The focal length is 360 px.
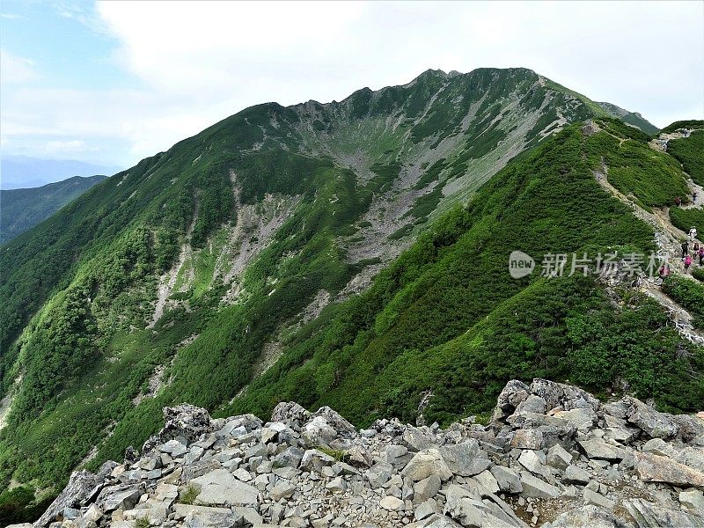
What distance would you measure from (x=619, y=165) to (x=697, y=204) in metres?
8.96

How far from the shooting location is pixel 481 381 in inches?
1069

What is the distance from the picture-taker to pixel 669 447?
13461 mm

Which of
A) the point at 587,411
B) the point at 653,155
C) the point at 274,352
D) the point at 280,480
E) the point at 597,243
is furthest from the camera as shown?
the point at 274,352

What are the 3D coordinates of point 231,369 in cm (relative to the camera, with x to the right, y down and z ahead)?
(-2358, 2064, 7125)

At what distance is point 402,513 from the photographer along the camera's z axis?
418 inches

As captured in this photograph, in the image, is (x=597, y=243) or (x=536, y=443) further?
(x=597, y=243)

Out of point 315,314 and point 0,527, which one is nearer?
point 0,527

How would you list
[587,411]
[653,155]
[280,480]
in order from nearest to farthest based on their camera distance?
1. [280,480]
2. [587,411]
3. [653,155]

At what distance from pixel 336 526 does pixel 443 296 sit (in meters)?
32.7

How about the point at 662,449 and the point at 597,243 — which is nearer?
the point at 662,449

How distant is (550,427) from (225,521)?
477 inches

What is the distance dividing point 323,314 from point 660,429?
61997 mm

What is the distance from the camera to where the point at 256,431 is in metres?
15.9

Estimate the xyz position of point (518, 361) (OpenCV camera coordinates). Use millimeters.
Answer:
(12045, 7024, 26219)

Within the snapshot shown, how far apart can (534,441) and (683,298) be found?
63.9 ft

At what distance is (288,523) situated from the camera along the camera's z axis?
10.5 meters

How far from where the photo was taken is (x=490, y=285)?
37781 mm

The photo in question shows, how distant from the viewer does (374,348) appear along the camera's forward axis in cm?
4409

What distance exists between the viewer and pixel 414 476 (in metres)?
11.8

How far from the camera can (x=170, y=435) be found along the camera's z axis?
59.6ft

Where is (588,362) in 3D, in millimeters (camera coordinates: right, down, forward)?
(15185, 6306, 23328)

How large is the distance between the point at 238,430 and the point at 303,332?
54.8 m
